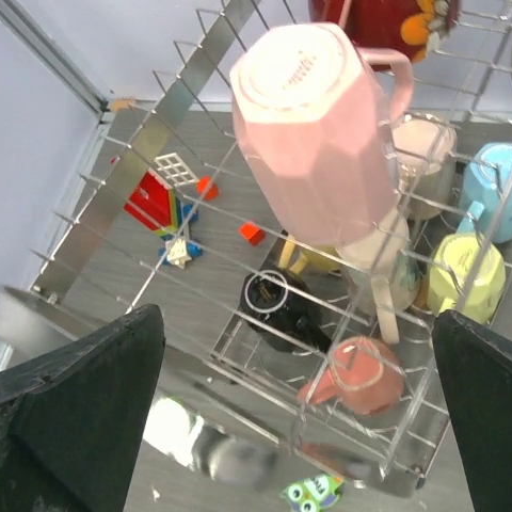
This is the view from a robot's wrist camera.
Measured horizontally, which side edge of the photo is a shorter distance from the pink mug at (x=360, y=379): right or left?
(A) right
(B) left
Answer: (A)
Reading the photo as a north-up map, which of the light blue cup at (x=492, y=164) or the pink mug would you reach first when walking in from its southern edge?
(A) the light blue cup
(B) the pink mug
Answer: (B)
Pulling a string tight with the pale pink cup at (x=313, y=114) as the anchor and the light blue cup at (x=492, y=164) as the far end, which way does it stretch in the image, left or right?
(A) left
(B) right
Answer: (B)
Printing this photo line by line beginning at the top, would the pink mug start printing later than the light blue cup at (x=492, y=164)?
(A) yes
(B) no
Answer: (A)
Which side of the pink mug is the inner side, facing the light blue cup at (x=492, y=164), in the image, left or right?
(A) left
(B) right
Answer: (B)
